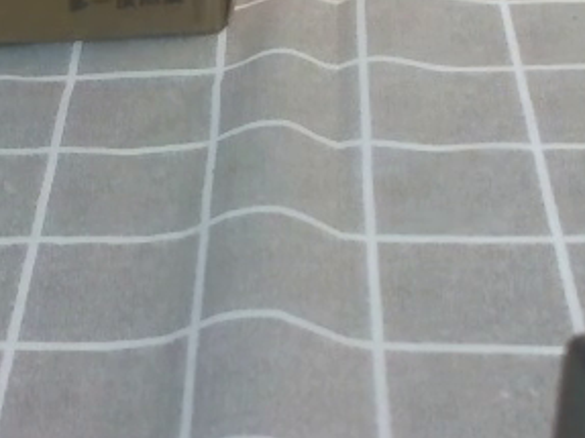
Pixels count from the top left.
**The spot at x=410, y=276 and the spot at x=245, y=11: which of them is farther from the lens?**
spot at x=245, y=11

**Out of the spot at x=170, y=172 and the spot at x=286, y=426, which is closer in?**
spot at x=286, y=426

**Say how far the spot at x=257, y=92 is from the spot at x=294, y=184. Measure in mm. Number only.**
45

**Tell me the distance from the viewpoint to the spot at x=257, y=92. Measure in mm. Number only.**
372

